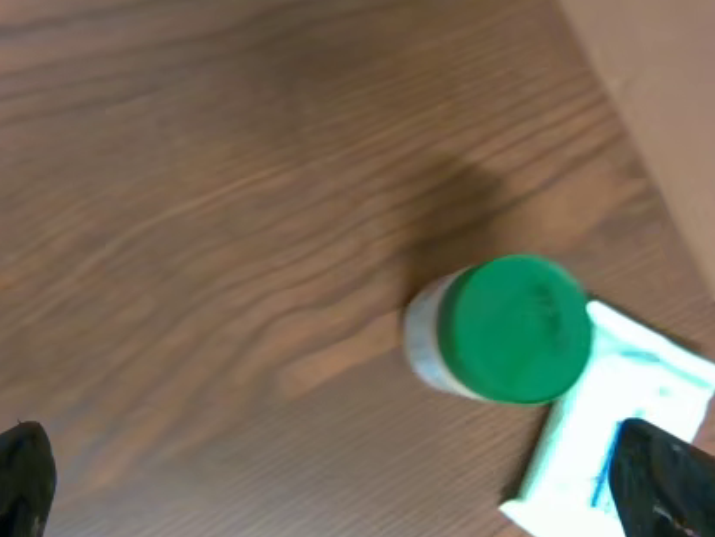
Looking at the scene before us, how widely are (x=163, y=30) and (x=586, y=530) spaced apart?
0.374 m

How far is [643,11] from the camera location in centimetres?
33.5

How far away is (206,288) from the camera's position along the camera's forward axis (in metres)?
0.310

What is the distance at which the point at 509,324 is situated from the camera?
0.818ft

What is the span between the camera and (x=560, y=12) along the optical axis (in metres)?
0.380

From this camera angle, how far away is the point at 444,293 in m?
0.268

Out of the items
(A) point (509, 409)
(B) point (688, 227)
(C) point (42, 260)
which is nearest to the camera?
(C) point (42, 260)

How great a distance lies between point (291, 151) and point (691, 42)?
22.9 cm

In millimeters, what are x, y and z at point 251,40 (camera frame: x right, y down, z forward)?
(-65, -138, 336)

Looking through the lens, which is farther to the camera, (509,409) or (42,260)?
(509,409)

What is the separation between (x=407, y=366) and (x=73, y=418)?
18.4 cm

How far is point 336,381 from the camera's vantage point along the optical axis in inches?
12.44

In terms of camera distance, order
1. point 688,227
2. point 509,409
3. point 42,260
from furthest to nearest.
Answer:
point 688,227, point 509,409, point 42,260

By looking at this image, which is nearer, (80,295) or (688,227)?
(80,295)

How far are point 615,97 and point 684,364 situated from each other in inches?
6.83

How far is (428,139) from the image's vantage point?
348 millimetres

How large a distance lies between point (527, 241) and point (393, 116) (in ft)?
0.366

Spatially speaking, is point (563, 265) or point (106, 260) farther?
point (563, 265)

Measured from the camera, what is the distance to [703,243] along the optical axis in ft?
1.184

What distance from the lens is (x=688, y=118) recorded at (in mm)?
336

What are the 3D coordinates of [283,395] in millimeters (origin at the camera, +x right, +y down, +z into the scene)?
(-42, 70, 309)

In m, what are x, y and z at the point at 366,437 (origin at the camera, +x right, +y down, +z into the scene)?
(0.004, 0.094, 0.315)

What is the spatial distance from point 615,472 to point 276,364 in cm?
23.2
